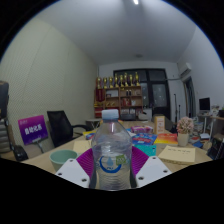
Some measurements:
Which object, the spot at pixel [124, 158] or the wooden board at [178, 154], has more distance to the camera?
the wooden board at [178, 154]

Say the depth of the spot at pixel [111, 40].
1.93 m

The black office chair at [64, 127] and the table at [45, 156]: distance?
1.26 m

the depth at the light green bowl at [63, 157]?
0.20 m

How far is the table at [45, 156] from where the picture was taken?
0.30 m

